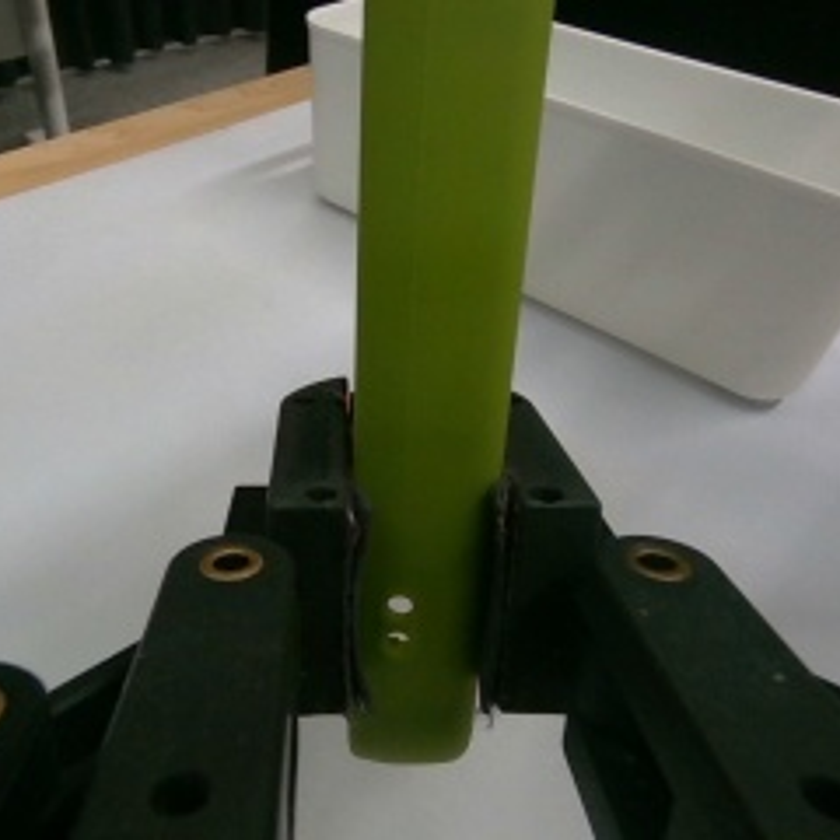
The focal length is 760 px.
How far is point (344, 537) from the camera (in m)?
0.080
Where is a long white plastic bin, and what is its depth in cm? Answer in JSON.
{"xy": [740, 190], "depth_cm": 27.1}
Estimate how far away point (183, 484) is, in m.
0.269
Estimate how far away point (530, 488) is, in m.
0.081
